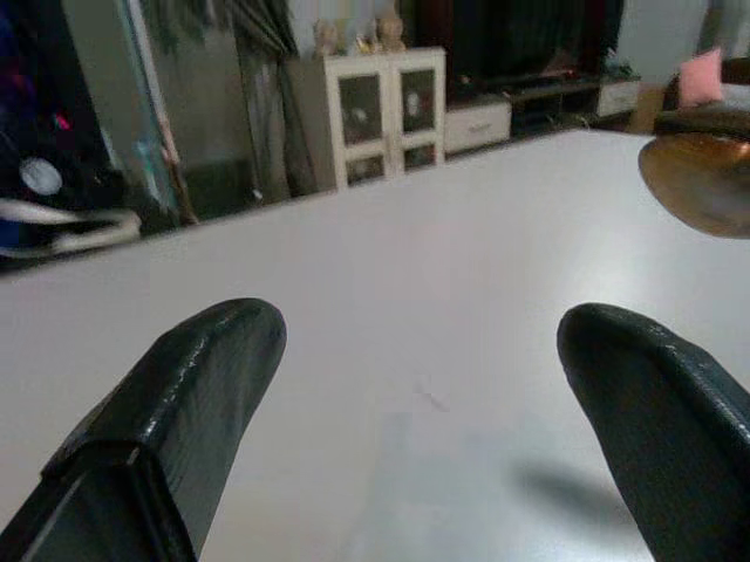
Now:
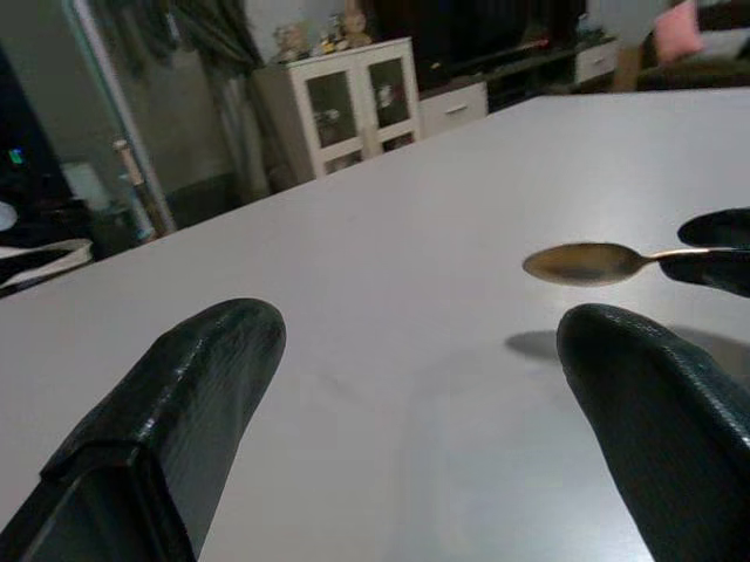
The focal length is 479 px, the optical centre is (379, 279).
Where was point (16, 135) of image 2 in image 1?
[62, 98]
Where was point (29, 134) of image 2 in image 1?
[71, 97]
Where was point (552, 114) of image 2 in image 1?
[592, 148]
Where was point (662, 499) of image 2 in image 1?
on the gripper
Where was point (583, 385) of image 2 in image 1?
on the gripper
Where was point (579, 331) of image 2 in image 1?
on the gripper
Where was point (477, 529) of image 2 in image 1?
out of view
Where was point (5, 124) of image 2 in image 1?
[48, 84]
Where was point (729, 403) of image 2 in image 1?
on the gripper
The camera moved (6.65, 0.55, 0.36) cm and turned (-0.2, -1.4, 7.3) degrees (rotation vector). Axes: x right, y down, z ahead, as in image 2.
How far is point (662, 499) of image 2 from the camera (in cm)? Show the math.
In image 1: it moves with the camera, so can't triangulate
Estimated depth ≈ 7.2 cm
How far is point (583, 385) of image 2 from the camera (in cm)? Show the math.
In image 1: it moves with the camera, so can't triangulate
Estimated depth ≈ 9.6 cm
